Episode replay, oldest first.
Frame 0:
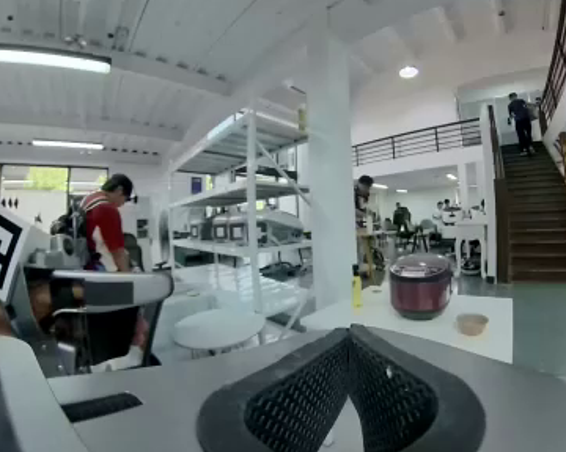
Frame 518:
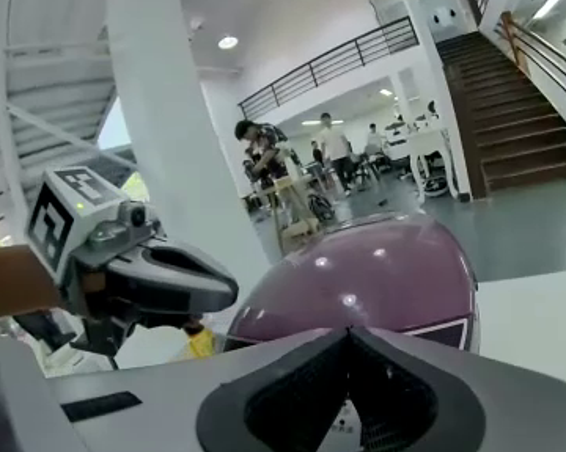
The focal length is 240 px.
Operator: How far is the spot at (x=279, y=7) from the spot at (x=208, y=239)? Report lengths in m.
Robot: 7.87 meters
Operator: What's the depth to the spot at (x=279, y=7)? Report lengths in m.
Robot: 5.50 meters
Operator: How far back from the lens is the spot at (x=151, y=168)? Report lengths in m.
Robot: 0.82 meters
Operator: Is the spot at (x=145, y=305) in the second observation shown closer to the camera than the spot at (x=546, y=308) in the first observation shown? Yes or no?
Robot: Yes
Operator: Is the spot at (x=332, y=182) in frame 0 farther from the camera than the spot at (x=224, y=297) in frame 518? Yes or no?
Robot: Yes
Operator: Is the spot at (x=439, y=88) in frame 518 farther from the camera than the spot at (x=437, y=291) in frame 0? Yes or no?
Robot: Yes
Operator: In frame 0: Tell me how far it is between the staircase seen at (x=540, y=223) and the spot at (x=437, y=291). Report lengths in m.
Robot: 3.44 meters
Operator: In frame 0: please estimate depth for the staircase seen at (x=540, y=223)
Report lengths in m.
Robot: 2.16 meters
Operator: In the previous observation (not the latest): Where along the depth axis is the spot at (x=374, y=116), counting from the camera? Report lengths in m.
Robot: 7.24 meters
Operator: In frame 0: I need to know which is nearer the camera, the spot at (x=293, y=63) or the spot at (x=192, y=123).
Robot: The spot at (x=293, y=63)
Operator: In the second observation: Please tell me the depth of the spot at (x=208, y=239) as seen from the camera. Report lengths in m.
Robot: 0.87 meters
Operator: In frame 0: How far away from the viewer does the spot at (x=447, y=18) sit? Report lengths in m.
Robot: 3.91 meters
